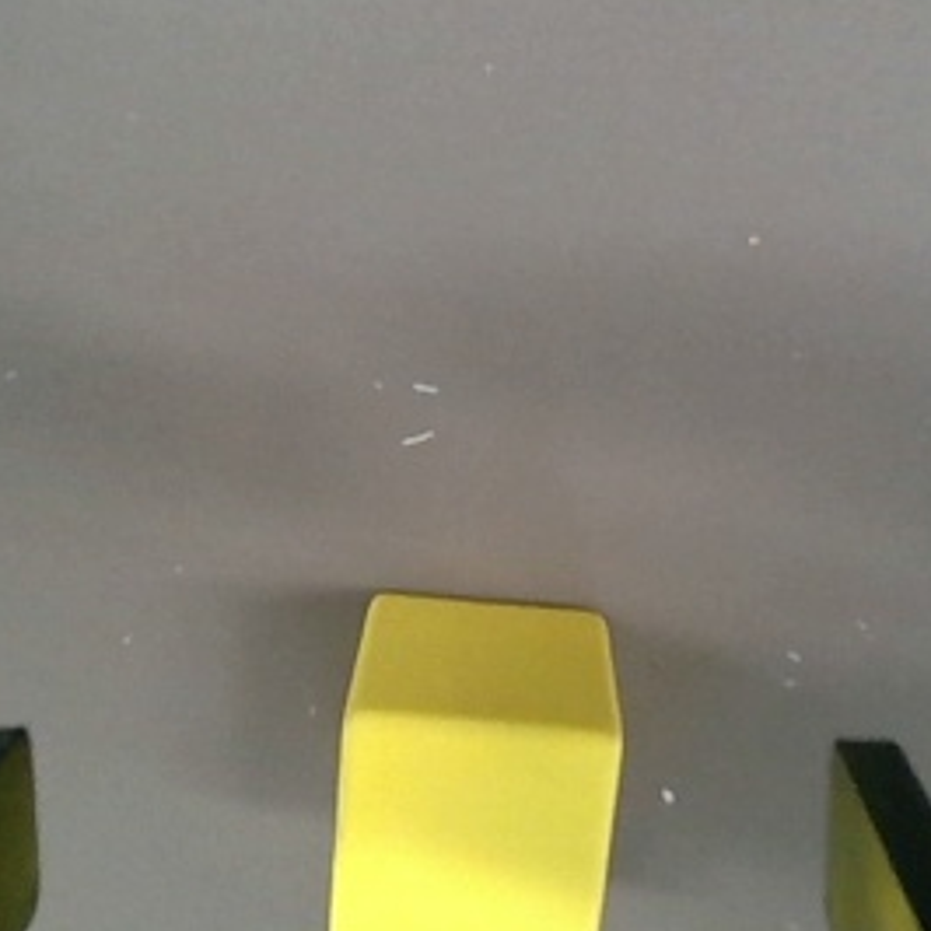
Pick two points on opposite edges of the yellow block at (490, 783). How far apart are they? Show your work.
Physical size ≈ 5.0 cm
Endpoints: (340, 771), (615, 794)
Size in pixels = √((615 − 340)² + (794 − 771)²) = 276 px
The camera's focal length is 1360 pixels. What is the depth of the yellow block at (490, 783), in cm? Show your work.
Depth = focal length × physical size ÷ size in pixels = 1360 × 5.0 ÷ 276 = 24.6 cm
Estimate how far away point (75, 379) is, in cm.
27.8
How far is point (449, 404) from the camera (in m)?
0.278
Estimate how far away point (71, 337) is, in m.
0.276
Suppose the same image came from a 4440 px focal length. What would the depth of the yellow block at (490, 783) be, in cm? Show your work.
Depth = focal length × physical size ÷ size in pixels = 4440 × 5.0 ÷ 276 = 80.4 cm
